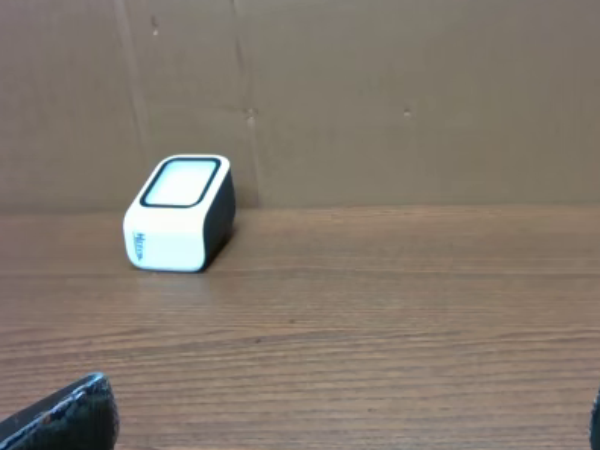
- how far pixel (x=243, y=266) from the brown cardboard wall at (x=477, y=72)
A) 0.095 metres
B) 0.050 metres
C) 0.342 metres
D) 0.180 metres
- C) 0.342 metres
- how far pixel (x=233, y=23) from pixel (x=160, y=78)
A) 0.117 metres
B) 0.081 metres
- A) 0.117 metres
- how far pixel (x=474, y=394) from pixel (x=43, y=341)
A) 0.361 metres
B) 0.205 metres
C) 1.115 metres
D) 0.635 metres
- A) 0.361 metres
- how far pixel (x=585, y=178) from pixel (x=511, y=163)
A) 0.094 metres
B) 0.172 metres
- A) 0.094 metres
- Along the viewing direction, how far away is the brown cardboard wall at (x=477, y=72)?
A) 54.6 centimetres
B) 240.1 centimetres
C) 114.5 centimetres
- A) 54.6 centimetres
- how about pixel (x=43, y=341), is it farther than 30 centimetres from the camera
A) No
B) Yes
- B) Yes
